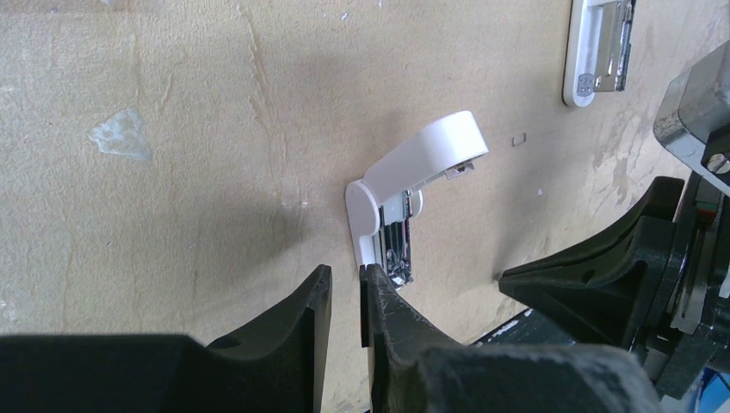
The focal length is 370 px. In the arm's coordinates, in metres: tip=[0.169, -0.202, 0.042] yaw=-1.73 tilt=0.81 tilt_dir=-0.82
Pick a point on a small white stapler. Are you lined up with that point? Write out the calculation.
Small white stapler: at (384, 197)
Spot straight below the gripper: (314, 249)
Gap right in the image ~ 0.016 m
Gap up in the image ~ 0.029 m
Image right, in the arm's axes = (cos(yaw), sin(yaw)) = (cos(-1.73), sin(-1.73)) = (-0.159, -0.987)
Image up, in the arm's axes = (-sin(yaw), cos(yaw)) = (0.987, -0.159)
Move = gap right * image right + gap up * image up = 0.016 * (-0.159, -0.987) + 0.029 * (0.987, -0.159) = (0.026, -0.020) m
Goal = tip + move = (0.169, -0.202) + (0.026, -0.020) = (0.195, -0.222) m
Length of the move = sqrt(0.026**2 + (-0.020)**2) = 0.033 m
Lined up (within 0.02 m)? 0.033 >= 0.02, so no
